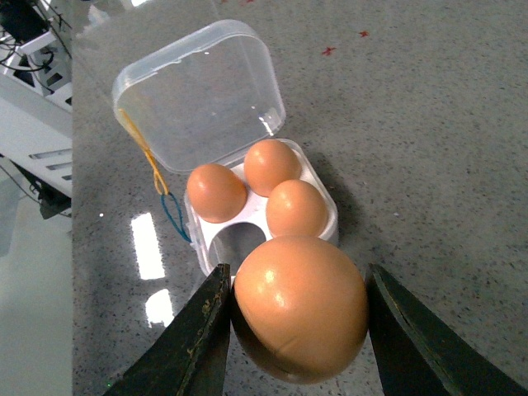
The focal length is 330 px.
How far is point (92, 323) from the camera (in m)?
0.267
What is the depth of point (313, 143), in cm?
30.7
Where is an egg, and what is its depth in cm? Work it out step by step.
Pixel: (299, 315)
Opposite edges: (233, 309), (367, 309)
Span in pixels = 367 - 233 = 134 px
Real span: about 3.6 cm
Distance = focal length * real span / span in pixels = 330 * 3.6 / 134 = 8.9 cm
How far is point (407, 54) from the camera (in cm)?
33.8
